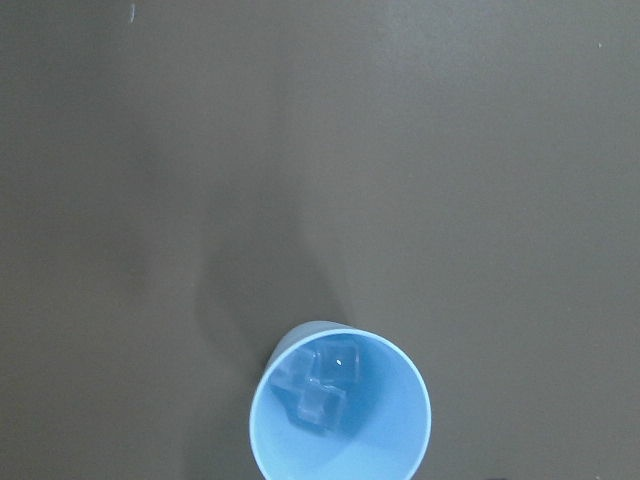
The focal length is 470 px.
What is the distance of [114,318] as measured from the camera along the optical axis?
0.849 ft

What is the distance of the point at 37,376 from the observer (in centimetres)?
25.4

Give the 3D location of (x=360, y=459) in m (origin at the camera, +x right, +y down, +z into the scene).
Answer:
(0.019, 0.105, 0.225)

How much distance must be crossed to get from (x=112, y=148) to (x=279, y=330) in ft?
0.455

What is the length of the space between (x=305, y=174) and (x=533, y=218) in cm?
14.5

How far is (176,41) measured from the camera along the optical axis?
26.2 centimetres

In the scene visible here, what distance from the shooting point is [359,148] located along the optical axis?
27.6 centimetres

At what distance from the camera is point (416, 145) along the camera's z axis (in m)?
0.280

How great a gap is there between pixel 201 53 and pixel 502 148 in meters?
0.188

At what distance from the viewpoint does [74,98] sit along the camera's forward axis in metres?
0.256

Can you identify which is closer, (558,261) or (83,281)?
(83,281)

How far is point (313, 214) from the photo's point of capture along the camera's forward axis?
0.272m

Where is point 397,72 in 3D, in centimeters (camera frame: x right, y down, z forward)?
(4.6, -10.2, 27.8)

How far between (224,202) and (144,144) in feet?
0.178

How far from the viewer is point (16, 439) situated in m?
0.253

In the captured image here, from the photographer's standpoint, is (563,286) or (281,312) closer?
(281,312)

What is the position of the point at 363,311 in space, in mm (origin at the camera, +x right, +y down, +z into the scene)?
(26, 41, 276)

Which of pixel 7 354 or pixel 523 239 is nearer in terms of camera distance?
pixel 7 354

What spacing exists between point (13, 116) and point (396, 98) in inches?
8.46

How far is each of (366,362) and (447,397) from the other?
61 mm

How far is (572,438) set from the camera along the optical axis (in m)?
0.293
